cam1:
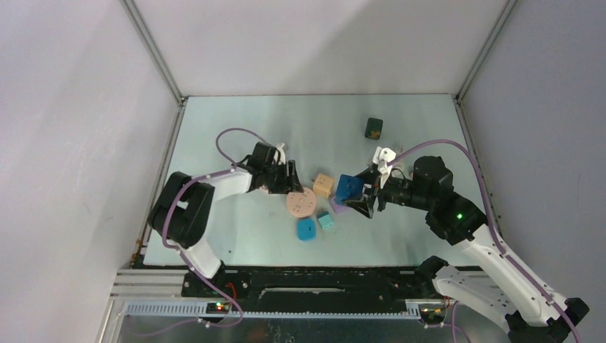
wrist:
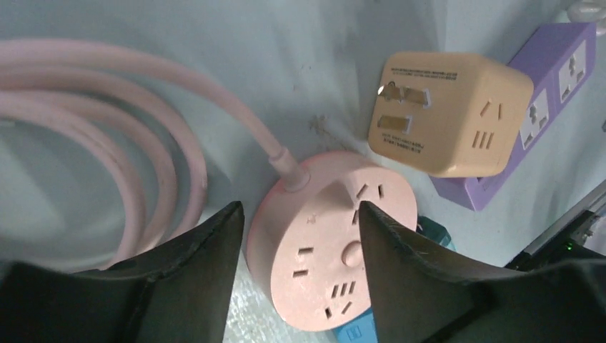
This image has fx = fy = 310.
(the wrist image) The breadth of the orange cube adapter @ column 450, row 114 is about 7.6 cm.
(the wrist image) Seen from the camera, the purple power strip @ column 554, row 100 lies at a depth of 22.8 cm.
